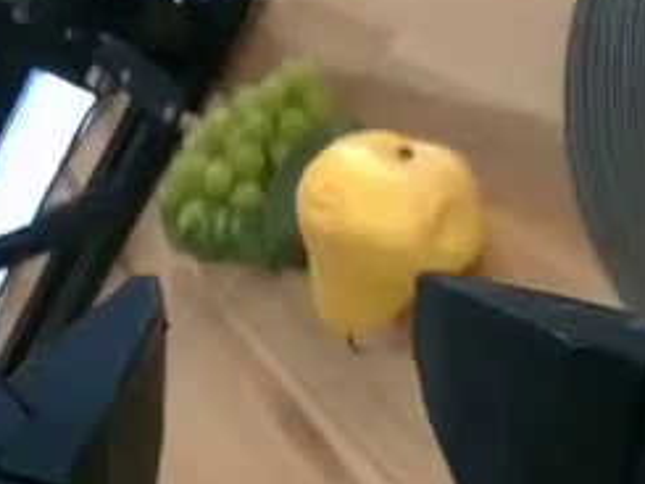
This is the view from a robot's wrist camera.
### Okay, the surface at (585, 3) versus the surface at (232, 380): which one's closer to the camera?
It's the surface at (585, 3).

### Say how far the surface at (246, 303) is from the surface at (80, 56). Use centimeters.
About 22.0 centimeters, straight-line.

### Estimate how far from the lens the surface at (22, 127) is. Use centimeters.
Roughly 90.3 centimeters from the viewpoint.

### what depth is the surface at (519, 185) at
Use centimeters.
37.4 centimeters from the camera.

### Can you tell if the surface at (246, 303) is more than 72 centimeters away from the camera?
no

### Tell me: the surface at (80, 56) or the surface at (346, 195), which is nearer the camera?
The surface at (346, 195) is in front.

### how far the surface at (232, 380) from the surface at (22, 127)
Use centimeters.
Roughly 54.6 centimeters in a straight line.

